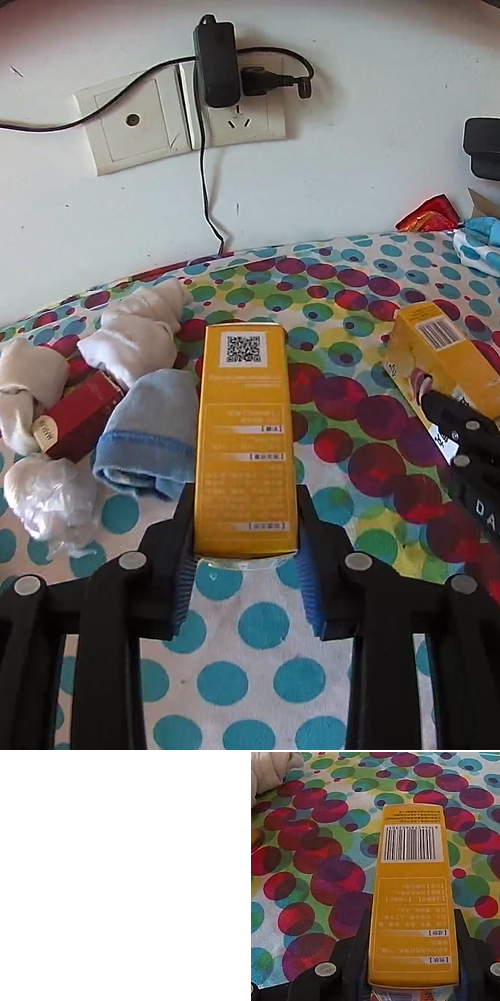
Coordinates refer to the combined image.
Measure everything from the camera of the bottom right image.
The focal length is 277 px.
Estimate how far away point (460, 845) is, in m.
0.185
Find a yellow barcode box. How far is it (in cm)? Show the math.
Position in the image: (413, 896)
Endpoints: (372, 905), (453, 905)
Span in the image = 453 − 372 = 81 px
Actual span ≈ 2.7 cm
Depth = focal length × actual span ÷ span in the image = 277 × 2.7 ÷ 81 = 9.2 cm
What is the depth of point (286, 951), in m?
0.131
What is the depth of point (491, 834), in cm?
19.3
